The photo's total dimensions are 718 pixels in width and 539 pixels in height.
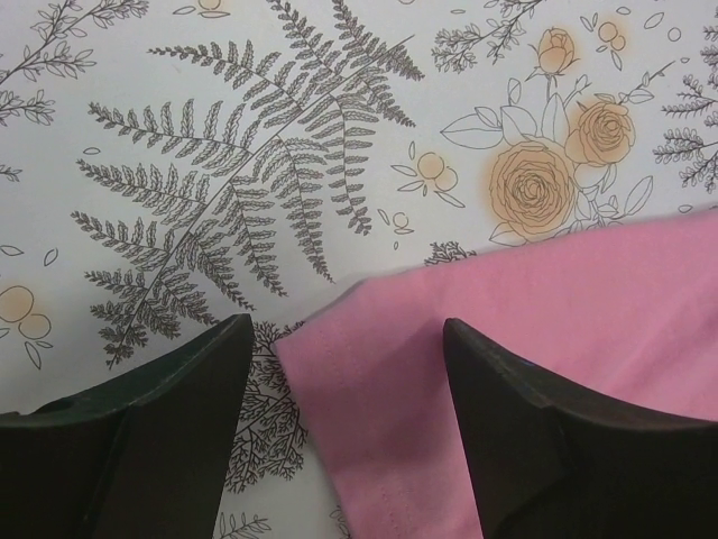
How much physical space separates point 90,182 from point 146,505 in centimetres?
11.8

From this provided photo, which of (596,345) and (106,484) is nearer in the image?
(106,484)

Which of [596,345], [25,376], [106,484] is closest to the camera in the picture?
[106,484]

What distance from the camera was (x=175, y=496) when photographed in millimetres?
86

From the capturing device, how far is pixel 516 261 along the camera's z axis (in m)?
0.172

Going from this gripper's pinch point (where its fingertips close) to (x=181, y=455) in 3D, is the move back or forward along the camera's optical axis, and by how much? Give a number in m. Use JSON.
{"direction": "back", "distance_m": 0.061}

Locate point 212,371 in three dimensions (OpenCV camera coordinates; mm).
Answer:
(-34, 24, 108)

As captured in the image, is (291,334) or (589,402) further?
(291,334)

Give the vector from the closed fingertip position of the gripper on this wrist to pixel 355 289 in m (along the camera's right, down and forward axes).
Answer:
(0.003, -0.012, 0.017)

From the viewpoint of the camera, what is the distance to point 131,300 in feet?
0.503

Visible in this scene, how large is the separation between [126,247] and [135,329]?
0.029 m

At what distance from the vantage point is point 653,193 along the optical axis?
18.7 cm

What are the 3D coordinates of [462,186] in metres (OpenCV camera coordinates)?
(0.044, -0.034, 0.173)

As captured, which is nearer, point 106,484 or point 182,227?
point 106,484

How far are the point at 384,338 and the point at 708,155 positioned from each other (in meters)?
0.167

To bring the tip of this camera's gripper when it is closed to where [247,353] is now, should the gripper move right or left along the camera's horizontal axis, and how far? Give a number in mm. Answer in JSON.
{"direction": "left", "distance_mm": 32}

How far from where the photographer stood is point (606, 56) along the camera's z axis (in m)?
0.182

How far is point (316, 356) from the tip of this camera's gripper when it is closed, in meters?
0.018

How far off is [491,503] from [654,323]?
0.129 meters

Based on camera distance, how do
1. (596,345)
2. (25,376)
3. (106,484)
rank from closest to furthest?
(106,484), (25,376), (596,345)

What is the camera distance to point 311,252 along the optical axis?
0.536ft

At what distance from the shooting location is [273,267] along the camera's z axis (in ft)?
0.529

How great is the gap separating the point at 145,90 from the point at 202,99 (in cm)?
1.9

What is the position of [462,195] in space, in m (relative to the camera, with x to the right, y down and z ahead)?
(0.044, -0.030, 0.173)

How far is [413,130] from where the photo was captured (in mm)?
169

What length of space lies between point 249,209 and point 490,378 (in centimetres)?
10.3

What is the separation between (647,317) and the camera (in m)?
0.180
